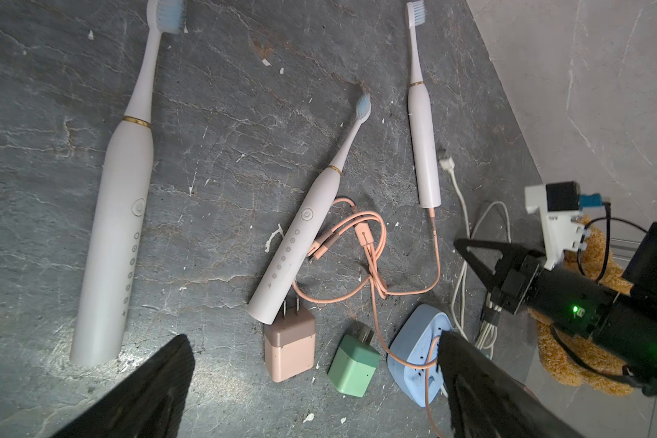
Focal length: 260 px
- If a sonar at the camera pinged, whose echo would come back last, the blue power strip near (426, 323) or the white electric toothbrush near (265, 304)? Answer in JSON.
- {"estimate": "the blue power strip"}
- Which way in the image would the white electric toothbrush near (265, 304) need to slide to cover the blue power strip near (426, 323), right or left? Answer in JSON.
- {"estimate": "right"}
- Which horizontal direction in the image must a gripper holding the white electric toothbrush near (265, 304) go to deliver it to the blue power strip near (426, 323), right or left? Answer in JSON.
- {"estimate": "right"}
